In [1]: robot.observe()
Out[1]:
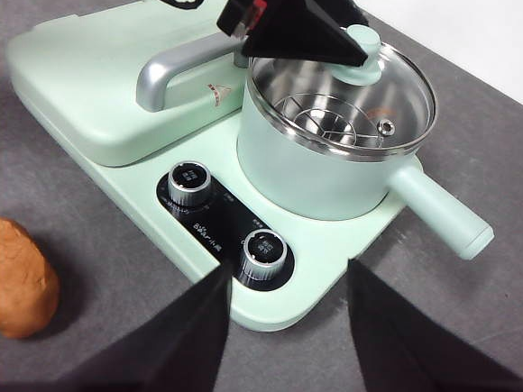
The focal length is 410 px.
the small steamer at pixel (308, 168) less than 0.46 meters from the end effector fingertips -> Yes
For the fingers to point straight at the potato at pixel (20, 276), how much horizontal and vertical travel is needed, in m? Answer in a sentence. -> Shift 0.183 meters to the left and 0.092 meters down.
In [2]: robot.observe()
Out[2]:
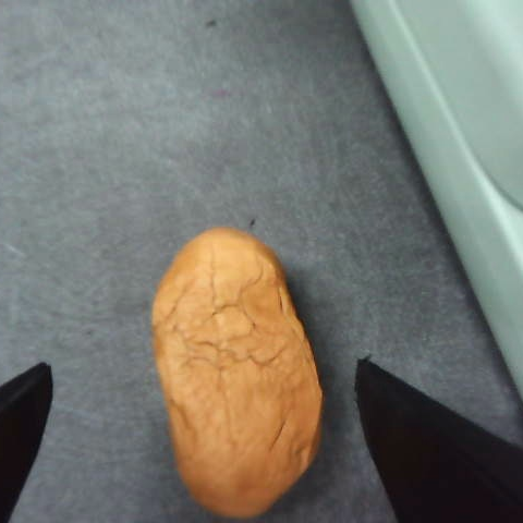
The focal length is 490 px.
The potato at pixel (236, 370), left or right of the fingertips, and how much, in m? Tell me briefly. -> 0.009 meters to the right.
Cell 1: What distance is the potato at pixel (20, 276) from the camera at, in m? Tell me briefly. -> 0.277 meters, roughly.
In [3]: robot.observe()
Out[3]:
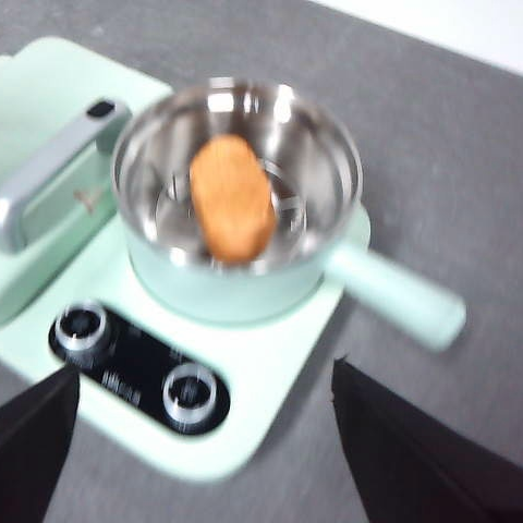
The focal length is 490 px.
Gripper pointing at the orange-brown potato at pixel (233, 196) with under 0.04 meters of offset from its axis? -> Yes
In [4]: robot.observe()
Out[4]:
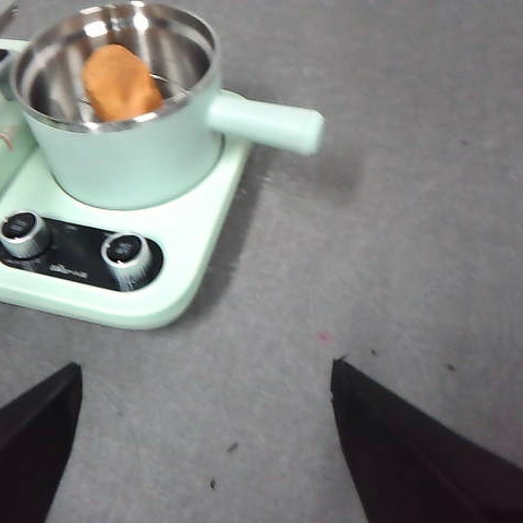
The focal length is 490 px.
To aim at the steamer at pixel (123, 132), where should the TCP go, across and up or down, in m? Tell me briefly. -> Roughly 0.054 meters to the left and 0.033 meters up.
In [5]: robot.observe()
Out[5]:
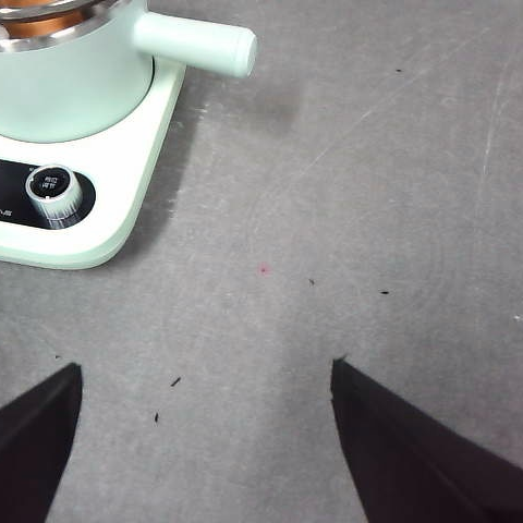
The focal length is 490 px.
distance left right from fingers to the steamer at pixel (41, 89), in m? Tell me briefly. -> 0.107 meters to the left, more or less.
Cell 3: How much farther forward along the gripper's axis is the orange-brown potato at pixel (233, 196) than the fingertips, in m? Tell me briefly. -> Around 0.190 meters forward.
